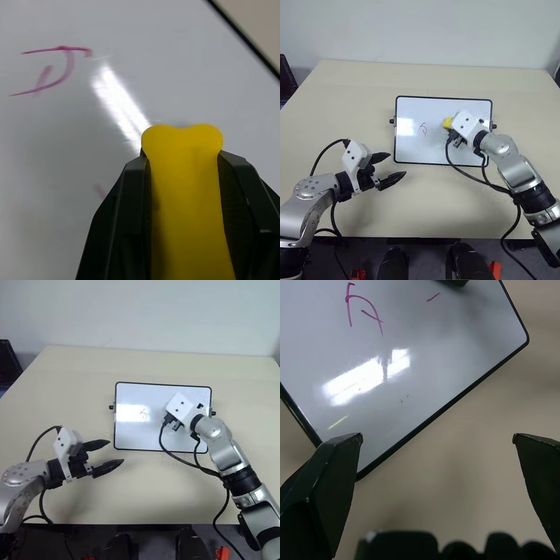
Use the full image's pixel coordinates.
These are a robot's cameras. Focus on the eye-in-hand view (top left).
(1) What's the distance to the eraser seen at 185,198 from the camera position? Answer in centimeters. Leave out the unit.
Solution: 9.0
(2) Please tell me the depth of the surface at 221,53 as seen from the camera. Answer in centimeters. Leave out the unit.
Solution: 14.1
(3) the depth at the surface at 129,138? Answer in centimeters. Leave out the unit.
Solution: 13.2
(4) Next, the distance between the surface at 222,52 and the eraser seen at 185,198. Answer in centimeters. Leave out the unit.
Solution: 9.4
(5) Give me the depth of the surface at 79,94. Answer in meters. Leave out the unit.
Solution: 0.140
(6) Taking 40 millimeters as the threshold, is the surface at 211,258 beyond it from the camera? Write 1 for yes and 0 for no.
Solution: 1
